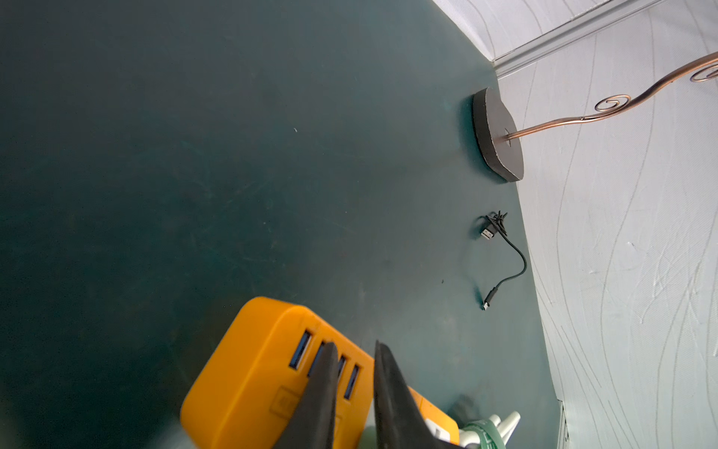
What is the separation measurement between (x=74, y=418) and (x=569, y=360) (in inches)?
30.26

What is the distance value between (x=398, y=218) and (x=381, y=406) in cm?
13.3

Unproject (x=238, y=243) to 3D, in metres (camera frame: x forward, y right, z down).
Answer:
(0.107, -0.049, 0.010)

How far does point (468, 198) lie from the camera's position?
302 mm

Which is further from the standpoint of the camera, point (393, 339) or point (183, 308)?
point (393, 339)

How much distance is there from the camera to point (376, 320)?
0.16m

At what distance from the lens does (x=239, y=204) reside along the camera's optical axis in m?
0.11

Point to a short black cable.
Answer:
(490, 297)

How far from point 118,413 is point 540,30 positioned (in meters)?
0.69

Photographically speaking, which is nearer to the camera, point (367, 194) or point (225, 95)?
point (225, 95)

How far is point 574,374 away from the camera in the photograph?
1.798 ft

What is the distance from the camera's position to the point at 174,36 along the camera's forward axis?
0.10 m

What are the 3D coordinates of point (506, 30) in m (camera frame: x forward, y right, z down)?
(0.440, 0.267, -0.306)

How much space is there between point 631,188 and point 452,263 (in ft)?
1.54

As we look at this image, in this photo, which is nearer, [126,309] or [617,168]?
[126,309]

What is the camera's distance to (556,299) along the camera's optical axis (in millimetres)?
548

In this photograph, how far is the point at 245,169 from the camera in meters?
0.11

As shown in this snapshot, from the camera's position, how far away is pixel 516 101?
0.56 m
